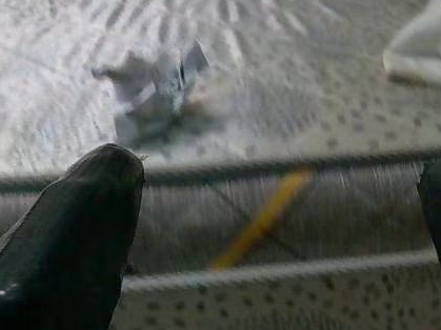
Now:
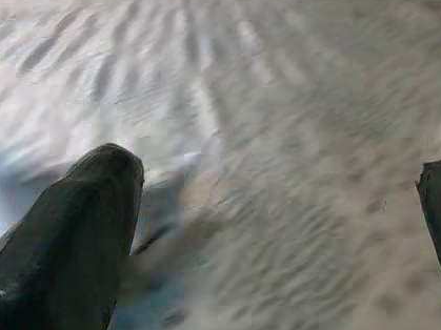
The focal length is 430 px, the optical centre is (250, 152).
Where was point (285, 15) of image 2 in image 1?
out of view
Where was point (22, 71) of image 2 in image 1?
[107, 28]
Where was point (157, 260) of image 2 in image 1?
[209, 111]
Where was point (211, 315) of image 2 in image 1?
[237, 130]
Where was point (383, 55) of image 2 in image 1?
[367, 10]
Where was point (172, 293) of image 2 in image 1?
[217, 122]
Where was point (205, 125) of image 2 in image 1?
[232, 54]
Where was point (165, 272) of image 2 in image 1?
[214, 115]
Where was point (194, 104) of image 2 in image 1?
[225, 42]
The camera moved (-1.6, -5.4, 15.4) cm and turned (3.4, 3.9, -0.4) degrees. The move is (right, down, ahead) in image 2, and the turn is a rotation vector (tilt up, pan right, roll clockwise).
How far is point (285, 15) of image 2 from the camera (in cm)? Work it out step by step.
In image 1: out of view, so can't triangulate
Depth ~ 56.3 cm
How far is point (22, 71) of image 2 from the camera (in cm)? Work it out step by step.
In image 1: (107, 28)
Lens distortion: small
With the camera's turn undone = (107, 28) rotated by (-3.4, -3.9, 0.4) degrees = (77, 51)
Shift in x = 77 - 22 = 55 px
Pixels from centre = 77 - 250 = -173 px
Depth = (focal length * move right - pixels from centre * move ahead) / shift = (430 * (-1.6) - (-173) * 15.4) / 55 = (-688 - (-2664.2)) / 55 = 1976.2 / 55 = 35.9 cm
